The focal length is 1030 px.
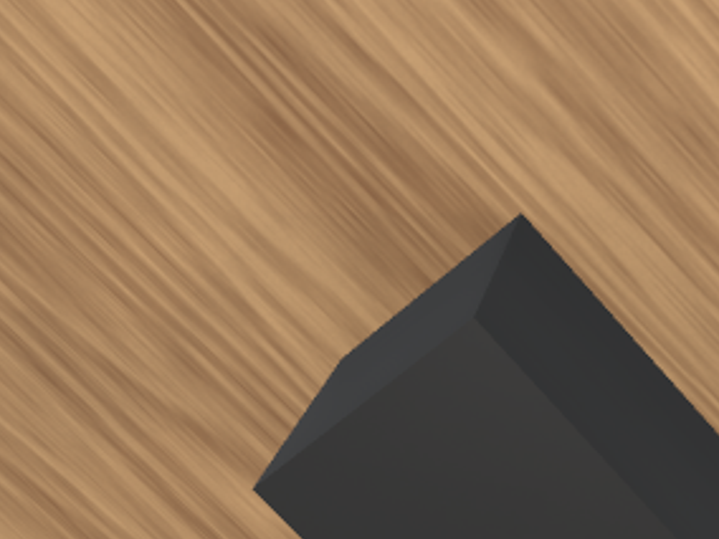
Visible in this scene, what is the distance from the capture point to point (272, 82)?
16.2 centimetres

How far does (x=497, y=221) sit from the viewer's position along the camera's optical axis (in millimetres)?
159

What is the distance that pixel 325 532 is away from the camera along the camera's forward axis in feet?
0.456

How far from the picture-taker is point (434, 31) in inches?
5.98

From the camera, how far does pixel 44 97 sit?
0.174 m

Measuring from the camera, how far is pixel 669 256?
0.154 m

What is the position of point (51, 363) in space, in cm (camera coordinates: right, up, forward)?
(-5.6, -1.7, 19.4)

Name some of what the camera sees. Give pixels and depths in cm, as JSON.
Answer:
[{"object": "block", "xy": [527, 499], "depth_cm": 12.8}]

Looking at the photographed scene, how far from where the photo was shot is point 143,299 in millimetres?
183

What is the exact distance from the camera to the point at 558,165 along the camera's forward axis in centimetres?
15.4
